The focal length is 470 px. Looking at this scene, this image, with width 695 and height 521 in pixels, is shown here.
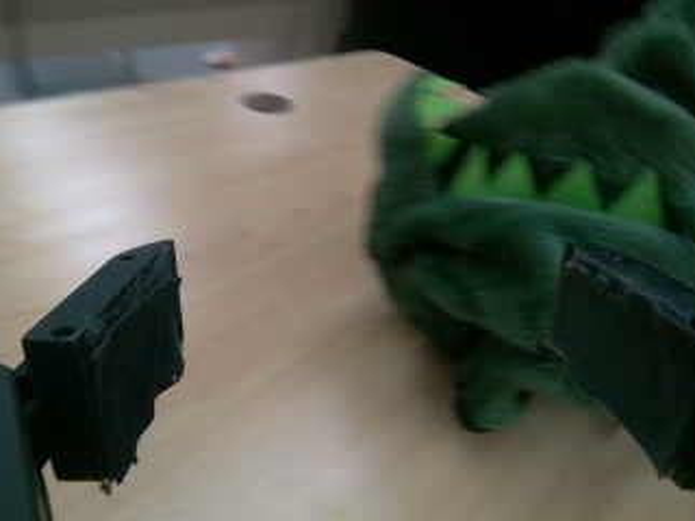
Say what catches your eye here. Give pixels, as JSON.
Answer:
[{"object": "toy", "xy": [565, 205]}]

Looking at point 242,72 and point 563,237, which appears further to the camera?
point 242,72

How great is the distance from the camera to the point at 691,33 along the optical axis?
0.15m

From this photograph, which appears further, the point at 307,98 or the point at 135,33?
the point at 135,33

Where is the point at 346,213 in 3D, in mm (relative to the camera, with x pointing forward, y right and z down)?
(336, -1, -33)

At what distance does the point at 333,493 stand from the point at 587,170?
0.15m

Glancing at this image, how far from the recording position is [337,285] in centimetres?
27.8

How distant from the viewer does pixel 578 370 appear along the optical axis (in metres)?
0.09

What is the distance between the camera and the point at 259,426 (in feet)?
0.66

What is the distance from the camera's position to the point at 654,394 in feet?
0.23

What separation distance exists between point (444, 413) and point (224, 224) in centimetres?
17.5

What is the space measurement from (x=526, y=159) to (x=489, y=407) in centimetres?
10.5

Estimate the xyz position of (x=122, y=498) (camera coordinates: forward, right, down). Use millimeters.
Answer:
(169, -84, 88)

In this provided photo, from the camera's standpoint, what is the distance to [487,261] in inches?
6.95

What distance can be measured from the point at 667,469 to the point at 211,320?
0.21 metres

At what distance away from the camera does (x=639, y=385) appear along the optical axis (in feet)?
0.24

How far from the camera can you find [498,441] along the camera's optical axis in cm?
21.6

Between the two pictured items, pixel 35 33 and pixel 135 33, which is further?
pixel 135 33
